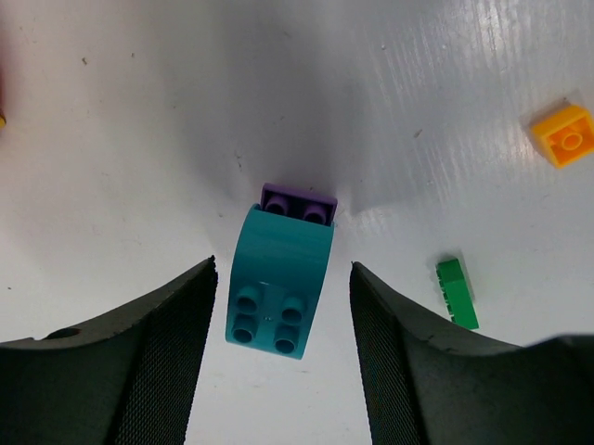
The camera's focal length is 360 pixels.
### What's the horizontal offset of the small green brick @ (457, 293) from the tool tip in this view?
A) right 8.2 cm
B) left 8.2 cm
A

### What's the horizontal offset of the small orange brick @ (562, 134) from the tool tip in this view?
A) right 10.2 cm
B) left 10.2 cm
A

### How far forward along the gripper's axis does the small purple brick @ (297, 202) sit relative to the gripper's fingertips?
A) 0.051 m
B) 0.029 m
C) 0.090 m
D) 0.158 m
B

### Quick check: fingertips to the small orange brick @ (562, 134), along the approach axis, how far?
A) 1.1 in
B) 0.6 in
A

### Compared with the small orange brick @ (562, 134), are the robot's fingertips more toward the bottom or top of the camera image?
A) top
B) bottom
B

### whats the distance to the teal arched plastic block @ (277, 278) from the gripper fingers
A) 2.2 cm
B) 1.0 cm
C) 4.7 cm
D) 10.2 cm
A

